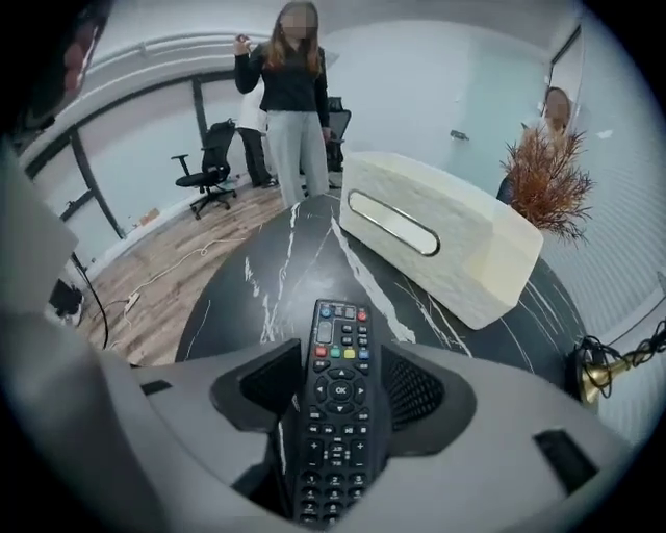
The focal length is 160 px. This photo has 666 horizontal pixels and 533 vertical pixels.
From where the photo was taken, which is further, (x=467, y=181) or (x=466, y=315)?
(x=467, y=181)

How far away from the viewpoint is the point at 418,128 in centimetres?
150.0

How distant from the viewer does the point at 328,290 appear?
17.1 cm

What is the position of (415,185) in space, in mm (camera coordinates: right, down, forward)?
(72, -72, 127)

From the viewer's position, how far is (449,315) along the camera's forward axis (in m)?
0.153

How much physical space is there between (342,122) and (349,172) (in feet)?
6.060

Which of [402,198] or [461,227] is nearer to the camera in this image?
[461,227]

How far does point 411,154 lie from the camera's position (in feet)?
5.834

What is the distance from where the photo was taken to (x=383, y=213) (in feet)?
0.566

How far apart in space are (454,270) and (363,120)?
110.90 inches

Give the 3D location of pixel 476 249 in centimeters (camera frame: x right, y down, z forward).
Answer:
(11.9, -1.3, 10.9)

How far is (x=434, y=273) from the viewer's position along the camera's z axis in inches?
6.08

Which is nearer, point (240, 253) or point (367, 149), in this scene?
point (240, 253)

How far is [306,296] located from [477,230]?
0.171m

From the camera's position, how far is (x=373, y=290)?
0.173 m

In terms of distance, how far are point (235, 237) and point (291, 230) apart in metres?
1.445

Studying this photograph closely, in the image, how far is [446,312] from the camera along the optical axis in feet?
0.513

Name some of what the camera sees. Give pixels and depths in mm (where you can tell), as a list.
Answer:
- remote control [335,437]
- cream box [449,246]: 129 mm
